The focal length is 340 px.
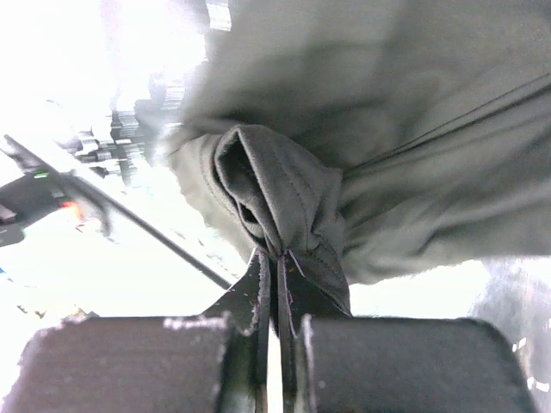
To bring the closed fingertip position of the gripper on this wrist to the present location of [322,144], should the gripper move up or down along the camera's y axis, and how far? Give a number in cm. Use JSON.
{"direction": "up", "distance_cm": 6.0}

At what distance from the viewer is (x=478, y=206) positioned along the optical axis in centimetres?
16.4

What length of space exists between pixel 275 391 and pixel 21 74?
17.72 inches

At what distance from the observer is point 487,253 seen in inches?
6.77

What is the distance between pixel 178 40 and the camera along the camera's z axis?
22.9 centimetres

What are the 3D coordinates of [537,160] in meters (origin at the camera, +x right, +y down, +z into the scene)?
(0.112, -0.022, 0.144)

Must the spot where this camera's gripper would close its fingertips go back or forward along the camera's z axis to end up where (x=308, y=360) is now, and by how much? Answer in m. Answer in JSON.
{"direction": "back", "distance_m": 0.116}

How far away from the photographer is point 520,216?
15.6 cm

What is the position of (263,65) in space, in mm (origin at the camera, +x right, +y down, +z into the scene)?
(-9, -83, 193)

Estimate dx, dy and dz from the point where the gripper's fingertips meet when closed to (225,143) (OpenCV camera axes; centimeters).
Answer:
(-2.3, -5.1, 1.0)

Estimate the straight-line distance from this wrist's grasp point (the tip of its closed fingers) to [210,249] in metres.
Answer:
0.23

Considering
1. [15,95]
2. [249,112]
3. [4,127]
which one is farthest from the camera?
[4,127]

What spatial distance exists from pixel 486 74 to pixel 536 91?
20 mm

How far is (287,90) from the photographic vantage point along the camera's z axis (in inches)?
7.78

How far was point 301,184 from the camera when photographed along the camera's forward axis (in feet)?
0.51

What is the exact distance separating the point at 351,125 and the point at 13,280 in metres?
0.72

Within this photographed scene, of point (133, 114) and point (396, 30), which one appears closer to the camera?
point (396, 30)

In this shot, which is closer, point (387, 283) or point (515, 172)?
point (515, 172)

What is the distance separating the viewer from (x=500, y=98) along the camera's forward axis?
0.14 m

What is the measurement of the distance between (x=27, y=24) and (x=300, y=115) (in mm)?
294

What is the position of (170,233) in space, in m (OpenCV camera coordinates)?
(-0.129, 0.028, 0.399)

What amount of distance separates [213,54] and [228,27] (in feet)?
0.07

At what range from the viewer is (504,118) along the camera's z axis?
0.15m

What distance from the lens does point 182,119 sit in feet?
0.89

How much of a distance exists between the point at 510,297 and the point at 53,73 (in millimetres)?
437

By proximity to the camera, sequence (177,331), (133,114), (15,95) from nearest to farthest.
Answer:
(177,331) → (133,114) → (15,95)
